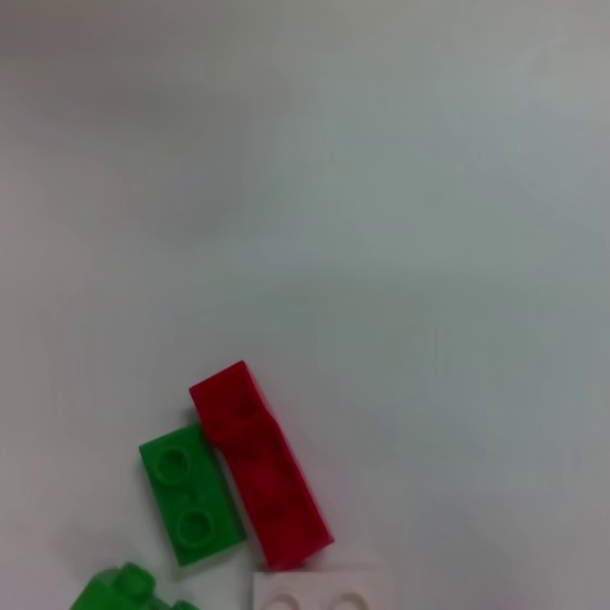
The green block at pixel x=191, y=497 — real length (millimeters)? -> 30 millimeters
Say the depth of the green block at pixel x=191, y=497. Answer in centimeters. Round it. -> 18 centimeters
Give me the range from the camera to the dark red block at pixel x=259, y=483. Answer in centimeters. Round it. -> 18 centimeters
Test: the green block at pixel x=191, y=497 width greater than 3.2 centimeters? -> no
